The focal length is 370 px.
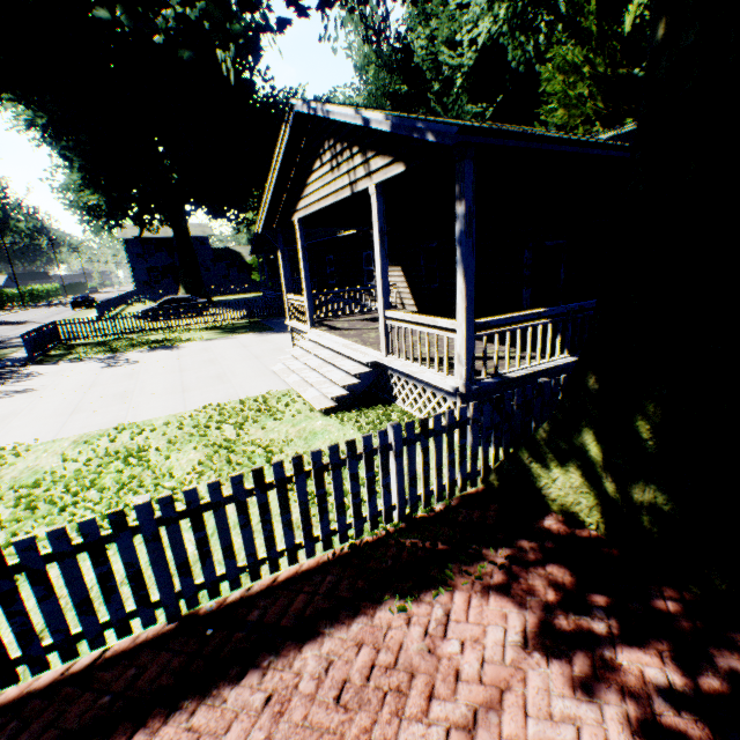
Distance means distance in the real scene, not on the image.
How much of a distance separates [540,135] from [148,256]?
55.9m

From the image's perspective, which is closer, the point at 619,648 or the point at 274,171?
the point at 619,648

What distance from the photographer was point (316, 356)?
1061 cm

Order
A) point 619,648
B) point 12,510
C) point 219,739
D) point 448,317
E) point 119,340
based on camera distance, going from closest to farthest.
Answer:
point 219,739, point 619,648, point 12,510, point 448,317, point 119,340

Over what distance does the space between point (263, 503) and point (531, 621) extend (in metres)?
2.62

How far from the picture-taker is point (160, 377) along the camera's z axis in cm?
1182

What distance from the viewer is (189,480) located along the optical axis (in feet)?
19.0

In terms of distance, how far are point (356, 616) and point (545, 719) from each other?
5.15 ft

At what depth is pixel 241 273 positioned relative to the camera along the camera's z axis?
54531mm

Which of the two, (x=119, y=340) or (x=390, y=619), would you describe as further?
(x=119, y=340)

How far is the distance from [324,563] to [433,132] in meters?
5.29

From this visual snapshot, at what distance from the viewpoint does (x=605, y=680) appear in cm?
274

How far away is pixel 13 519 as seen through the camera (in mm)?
5004

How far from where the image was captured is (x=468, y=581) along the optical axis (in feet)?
12.0

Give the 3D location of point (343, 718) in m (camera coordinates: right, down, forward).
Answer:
(-0.18, 2.47, 2.62)

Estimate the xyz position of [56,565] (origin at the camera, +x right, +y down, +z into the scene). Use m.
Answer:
(-3.60, 2.24, 4.24)

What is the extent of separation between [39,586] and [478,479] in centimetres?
469

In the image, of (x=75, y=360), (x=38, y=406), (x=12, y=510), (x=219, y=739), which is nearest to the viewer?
(x=219, y=739)

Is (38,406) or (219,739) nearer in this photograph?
(219,739)

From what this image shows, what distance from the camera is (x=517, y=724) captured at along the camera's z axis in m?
2.52

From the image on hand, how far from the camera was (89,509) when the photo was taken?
17.2 ft

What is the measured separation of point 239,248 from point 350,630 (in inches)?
2431

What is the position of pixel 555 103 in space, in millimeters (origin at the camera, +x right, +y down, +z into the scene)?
(8174, -11739, 16297)
